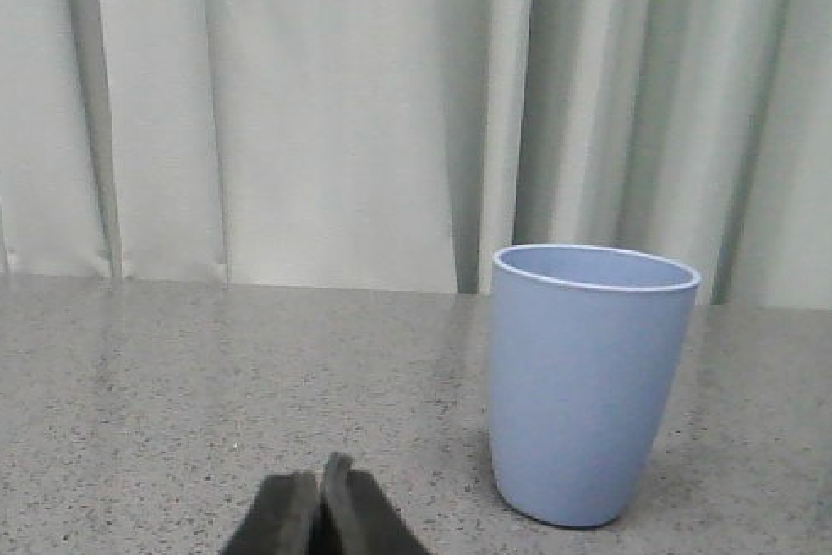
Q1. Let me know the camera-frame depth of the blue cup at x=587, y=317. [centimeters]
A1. 30.1 cm

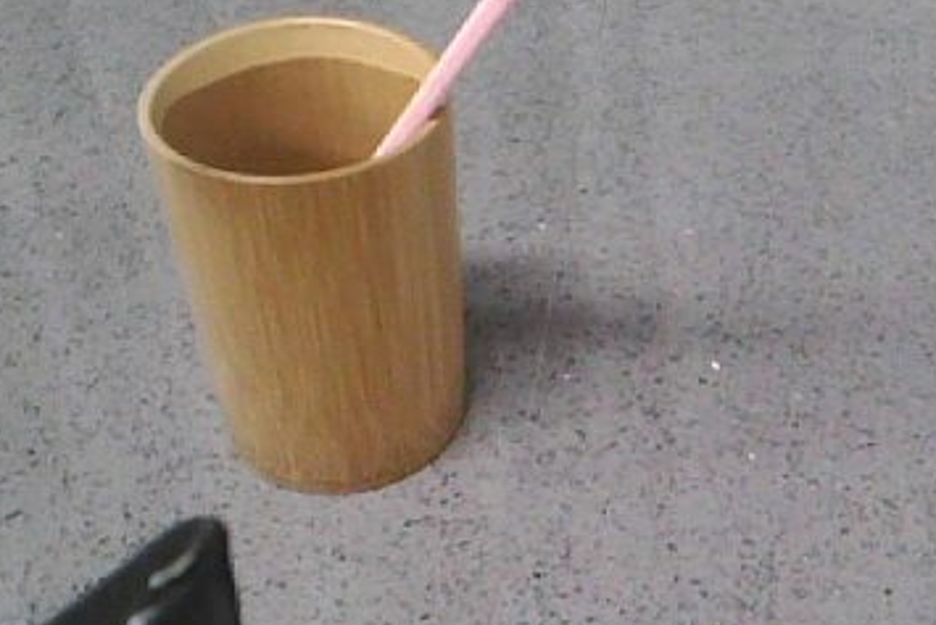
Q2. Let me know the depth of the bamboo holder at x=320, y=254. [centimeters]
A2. 34.4 cm

